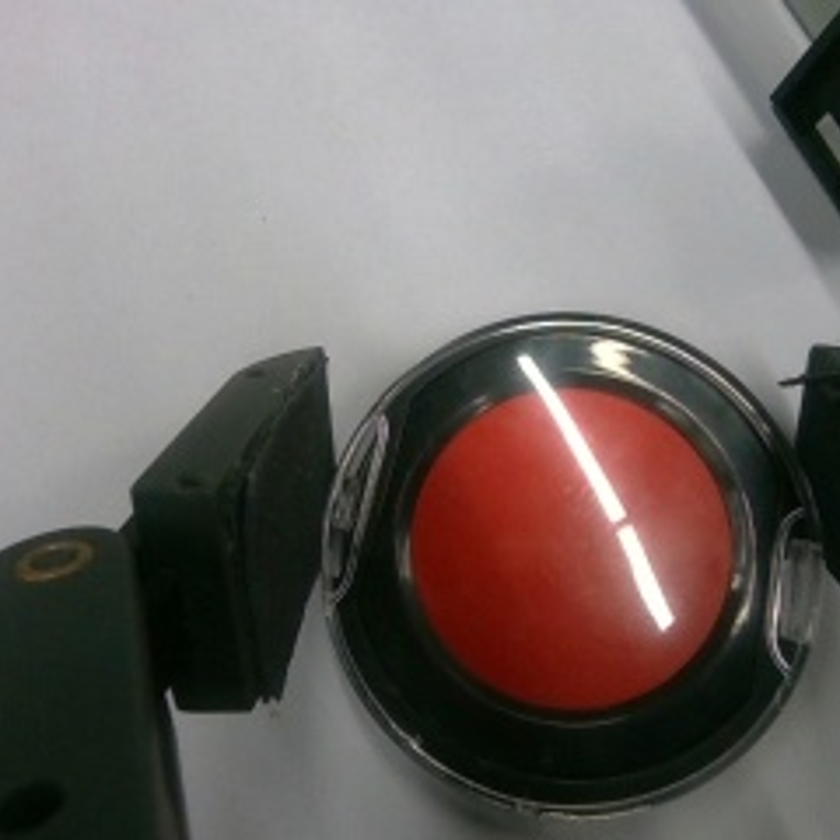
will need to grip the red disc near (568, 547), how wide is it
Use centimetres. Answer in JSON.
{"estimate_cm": 3.5}
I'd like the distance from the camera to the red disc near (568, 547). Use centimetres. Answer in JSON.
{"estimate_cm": 8.4}
